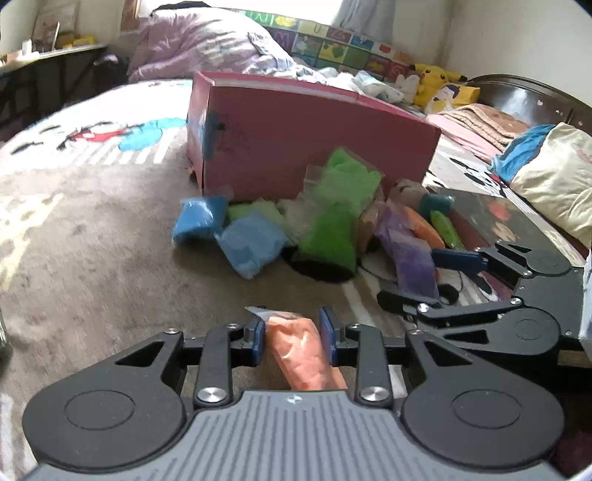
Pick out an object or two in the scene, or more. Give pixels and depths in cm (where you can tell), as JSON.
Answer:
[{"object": "cream pillow", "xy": [555, 181]}, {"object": "pink box", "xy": [315, 141], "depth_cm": 23.3}]

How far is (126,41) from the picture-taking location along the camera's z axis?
1.09m

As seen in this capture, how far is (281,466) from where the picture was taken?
41 mm

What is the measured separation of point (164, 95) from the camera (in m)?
0.63

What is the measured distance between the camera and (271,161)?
232mm

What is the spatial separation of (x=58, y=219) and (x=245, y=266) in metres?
0.19

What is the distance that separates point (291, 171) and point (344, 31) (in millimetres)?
1710

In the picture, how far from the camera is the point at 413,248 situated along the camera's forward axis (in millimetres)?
218

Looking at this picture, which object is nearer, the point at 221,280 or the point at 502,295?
the point at 221,280

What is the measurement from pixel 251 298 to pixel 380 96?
1.53 m

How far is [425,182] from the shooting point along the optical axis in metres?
0.44

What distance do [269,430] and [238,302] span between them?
4.96 inches

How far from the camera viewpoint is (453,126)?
100.2cm

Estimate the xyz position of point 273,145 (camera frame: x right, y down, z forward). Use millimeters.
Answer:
(-17, -85, 223)

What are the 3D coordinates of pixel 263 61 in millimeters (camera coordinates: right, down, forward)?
(-126, -781, 977)

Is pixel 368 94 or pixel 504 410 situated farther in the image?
pixel 368 94

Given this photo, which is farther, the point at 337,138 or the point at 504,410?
the point at 337,138

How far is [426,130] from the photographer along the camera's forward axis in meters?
0.28
